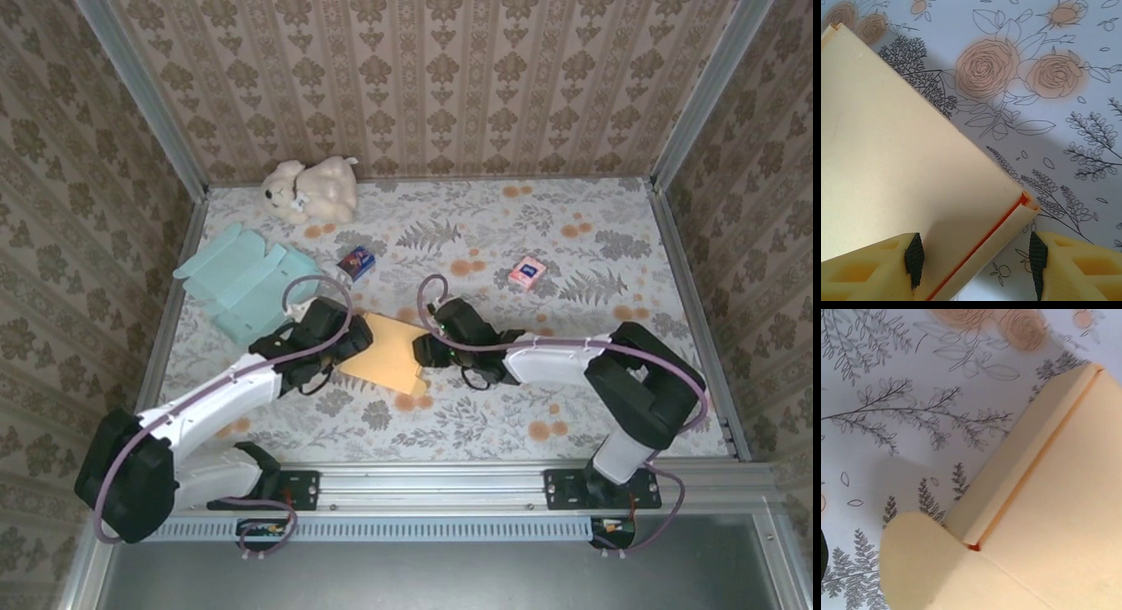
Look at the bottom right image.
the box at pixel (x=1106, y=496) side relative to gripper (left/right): Right.
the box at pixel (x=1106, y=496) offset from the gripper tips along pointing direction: 5.3 centimeters.
